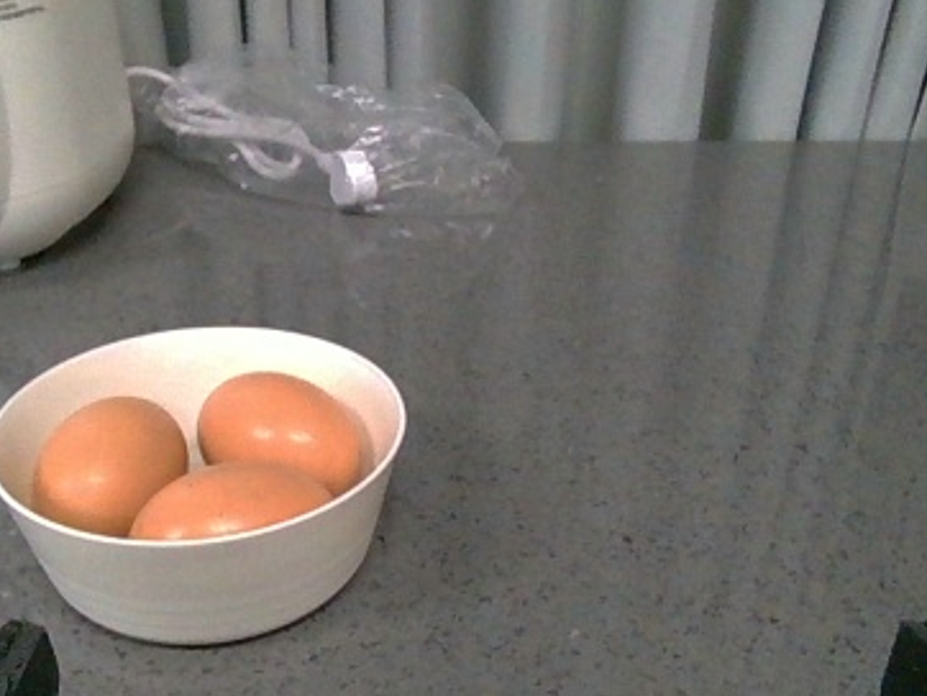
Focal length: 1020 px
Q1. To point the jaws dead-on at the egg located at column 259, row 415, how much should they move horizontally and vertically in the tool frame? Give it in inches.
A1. The alignment correction needed for the egg located at column 259, row 415 in the gripper's frame is 1.6 inches to the left and 3.3 inches down.

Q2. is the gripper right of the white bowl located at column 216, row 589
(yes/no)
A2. yes

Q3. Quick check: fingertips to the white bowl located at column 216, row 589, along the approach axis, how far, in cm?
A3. Only counting the approach direction, the white bowl located at column 216, row 589 is forward of the fingertip plane by 12.4 centimetres.

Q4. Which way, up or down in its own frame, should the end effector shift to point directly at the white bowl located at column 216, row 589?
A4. In the gripper frame, pointing straight at the white bowl located at column 216, row 589 requires the gripper to move down.

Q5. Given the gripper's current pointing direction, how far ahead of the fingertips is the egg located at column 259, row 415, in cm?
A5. The forward distance from the fingertips along the tool axis to the egg located at column 259, row 415 is 19.1 centimetres.

